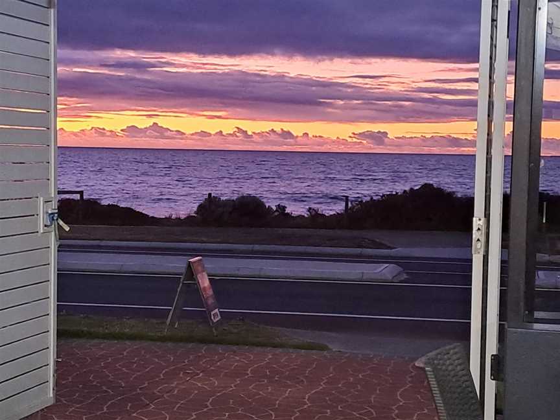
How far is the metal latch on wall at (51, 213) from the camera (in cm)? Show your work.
Opposite edges: (41, 196), (41, 233)
True span ≈ 20.1 cm
Span in pixels = 233 - 196 = 37 px
Focal length ≈ 790 px
Distance from the camera = focal length * true span / span in pixels = 790 * 20.1 / 37 = 429.2 cm
